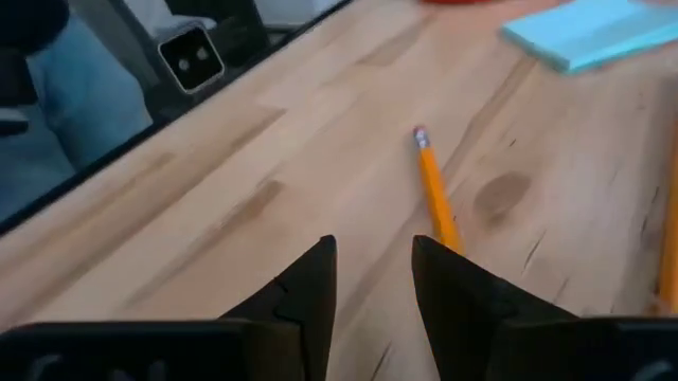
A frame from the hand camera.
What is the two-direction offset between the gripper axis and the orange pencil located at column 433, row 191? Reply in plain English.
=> The end effector points straight at the orange pencil located at column 433, row 191 after shifting 27 millimetres right and 3 millimetres up.
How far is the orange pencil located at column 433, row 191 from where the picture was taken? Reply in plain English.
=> The camera sees the orange pencil located at column 433, row 191 at a depth of 148 millimetres.
